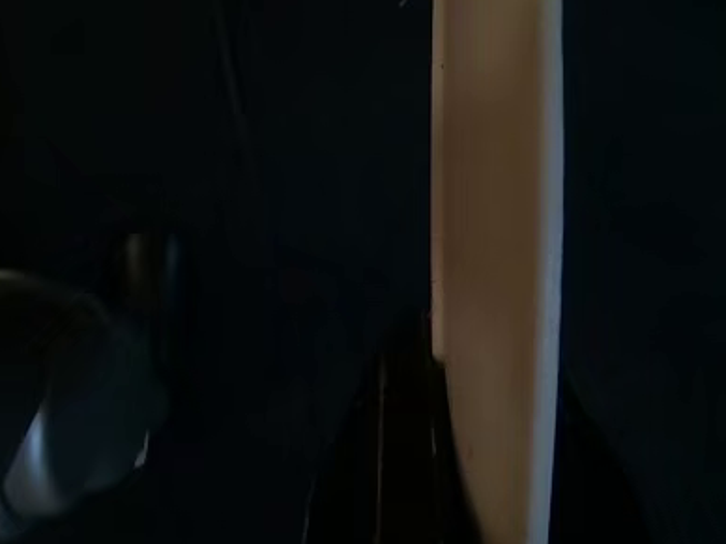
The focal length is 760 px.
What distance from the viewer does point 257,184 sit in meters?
0.653

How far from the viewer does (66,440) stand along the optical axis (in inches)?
12.37

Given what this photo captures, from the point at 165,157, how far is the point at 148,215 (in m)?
0.051

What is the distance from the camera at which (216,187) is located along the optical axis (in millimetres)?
647

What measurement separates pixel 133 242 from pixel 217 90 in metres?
0.145

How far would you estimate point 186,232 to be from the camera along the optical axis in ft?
2.122

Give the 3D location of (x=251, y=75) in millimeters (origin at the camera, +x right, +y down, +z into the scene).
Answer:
(-96, -169, 638)

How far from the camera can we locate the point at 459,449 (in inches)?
3.06

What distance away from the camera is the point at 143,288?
62.3 centimetres

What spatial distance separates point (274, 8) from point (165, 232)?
21.3 cm

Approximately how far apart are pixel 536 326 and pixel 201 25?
2.022 feet

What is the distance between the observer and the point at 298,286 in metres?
0.679

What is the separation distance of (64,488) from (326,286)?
0.385 meters

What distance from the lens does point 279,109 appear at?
0.648 meters

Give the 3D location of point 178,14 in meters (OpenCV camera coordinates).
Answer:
(-0.154, -0.216, 0.615)

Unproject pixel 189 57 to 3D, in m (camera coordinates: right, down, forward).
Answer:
(-0.145, -0.181, 0.622)

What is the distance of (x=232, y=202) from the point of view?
65.2cm
